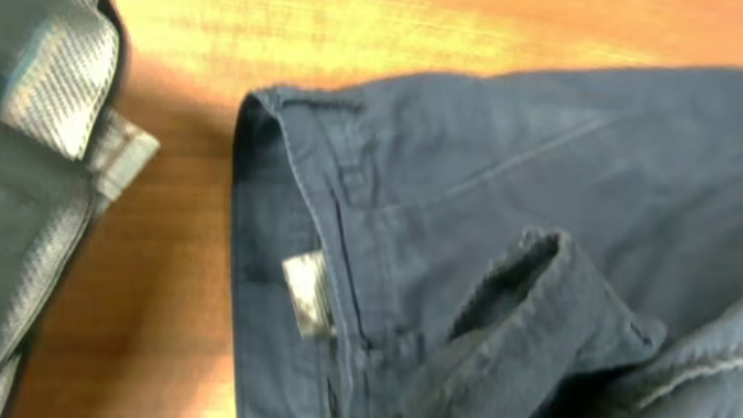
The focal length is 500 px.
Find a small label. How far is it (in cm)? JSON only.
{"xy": [304, 286], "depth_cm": 23.6}
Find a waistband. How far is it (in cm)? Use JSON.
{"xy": [274, 216], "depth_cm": 24.0}
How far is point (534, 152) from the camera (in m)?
0.28
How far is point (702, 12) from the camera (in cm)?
33.5
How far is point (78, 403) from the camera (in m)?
0.21
